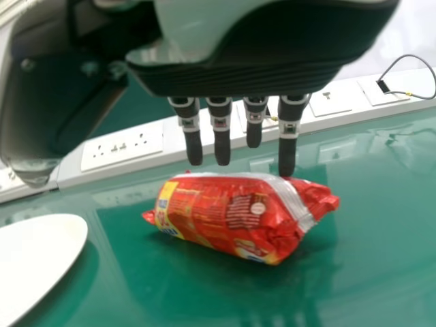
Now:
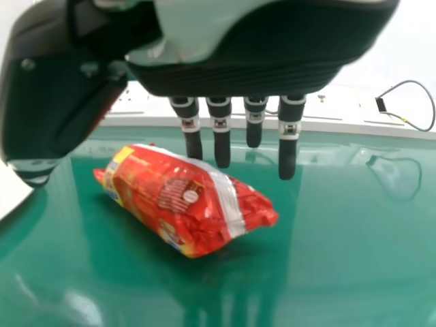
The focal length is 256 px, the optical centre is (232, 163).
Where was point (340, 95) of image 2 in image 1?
[343, 87]
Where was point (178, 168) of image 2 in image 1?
[233, 186]
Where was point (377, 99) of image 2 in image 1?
[378, 81]
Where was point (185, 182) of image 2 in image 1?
[247, 197]
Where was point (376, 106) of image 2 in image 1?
[379, 89]
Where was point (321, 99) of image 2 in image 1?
[327, 96]
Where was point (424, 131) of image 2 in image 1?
[431, 99]
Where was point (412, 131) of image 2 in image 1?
[419, 102]
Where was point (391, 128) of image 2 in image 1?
[399, 105]
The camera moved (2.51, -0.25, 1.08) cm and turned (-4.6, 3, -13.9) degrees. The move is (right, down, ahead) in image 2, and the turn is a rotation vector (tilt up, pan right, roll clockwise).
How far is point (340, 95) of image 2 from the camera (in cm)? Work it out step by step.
Match in image 1: (343, 87)
Lens distortion: too large to triangulate
Estimated depth ≈ 52.5 cm
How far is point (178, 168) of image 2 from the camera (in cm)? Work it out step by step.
Match in image 1: (233, 186)
Lens distortion: small
With the camera's turn undone = (233, 186) rotated by (4.6, -3, 13.9) degrees = (217, 164)
Shift in x = 217 - 178 = 39 px
Pixels from centre = 217 - 232 = -15 px
Depth = (focal length × move right - pixels from centre × move ahead) / shift = (256 × 2.51 - (-15) × 1.08) / 39 = (642.56 - (-16.2)) / 39 = 658.76 / 39 = 16.9 cm
